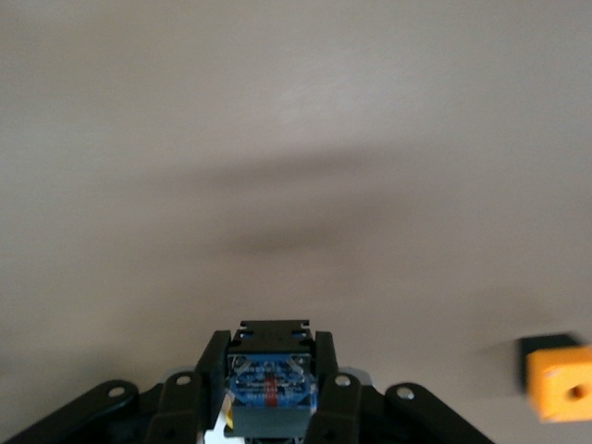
Prompt: Please report the distance between the lens and pixel (573, 92).
Response: 39.3 cm.

Prompt: Need depth of pixel (412, 352) from the camera.
Response: 48.8 cm.

Prompt: If I'm looking through this camera, how far away is pixel (380, 107)?
Response: 40.7 cm.

Prompt: For the log: distance between pixel (380, 107) and pixel (573, 92)?
Response: 21.3 cm.

Prompt: How far apart are pixel (236, 267) and pixel (131, 53) in real space, point to point?
Response: 28.1 cm.

Prompt: What is the depth value of pixel (292, 123)?
Response: 41.5 cm.

Prompt: What depth does the camera see pixel (236, 267) at?
Response: 46.6 cm.

